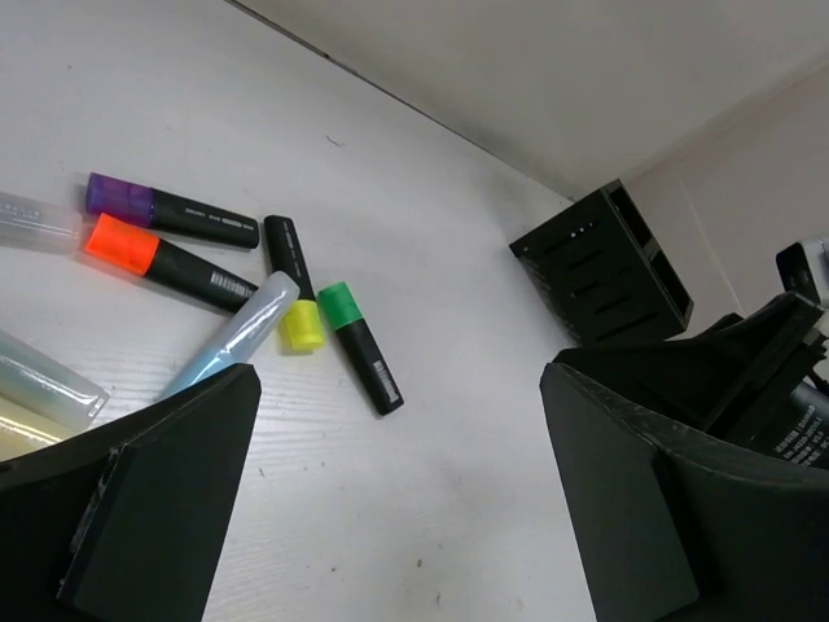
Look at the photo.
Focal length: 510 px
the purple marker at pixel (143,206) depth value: 12 inches
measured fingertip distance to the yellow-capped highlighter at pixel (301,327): 8 inches
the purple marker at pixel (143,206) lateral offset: left: 6 inches
